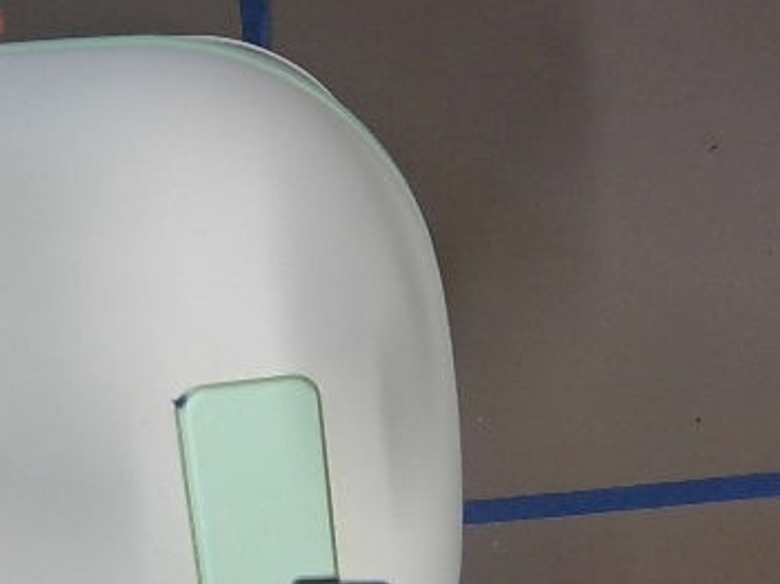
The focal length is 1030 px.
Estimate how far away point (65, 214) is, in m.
0.175
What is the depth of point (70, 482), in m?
0.184
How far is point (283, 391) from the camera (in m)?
0.181
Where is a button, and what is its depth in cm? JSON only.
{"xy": [252, 434], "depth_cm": 18.2}
